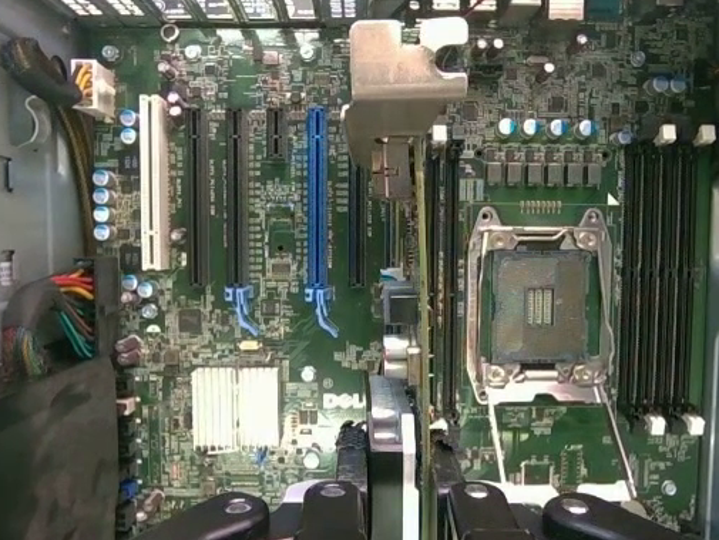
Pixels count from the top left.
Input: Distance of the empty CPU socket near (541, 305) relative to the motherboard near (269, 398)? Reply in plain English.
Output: A string stretched from the motherboard near (269, 398) to the empty CPU socket near (541, 305) would measure 150 millimeters.
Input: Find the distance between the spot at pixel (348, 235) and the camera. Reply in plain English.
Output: The camera is separated from the spot at pixel (348, 235) by 290 millimeters.
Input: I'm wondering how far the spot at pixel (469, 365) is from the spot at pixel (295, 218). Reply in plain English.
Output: The 3D distance between the spot at pixel (295, 218) and the spot at pixel (469, 365) comes to 119 millimeters.
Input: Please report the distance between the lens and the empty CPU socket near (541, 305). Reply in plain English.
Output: Looking through the camera, the empty CPU socket near (541, 305) is about 292 millimeters away.
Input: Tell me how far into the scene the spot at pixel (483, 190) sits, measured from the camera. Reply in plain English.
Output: Seen from the camera, the spot at pixel (483, 190) lies at a depth of 290 millimeters.
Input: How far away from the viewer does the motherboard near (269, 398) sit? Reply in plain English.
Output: The depth of the motherboard near (269, 398) is 291 millimeters.
